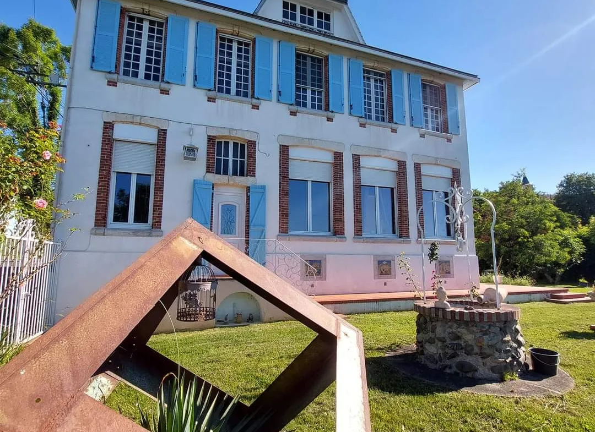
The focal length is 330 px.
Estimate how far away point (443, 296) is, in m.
4.430
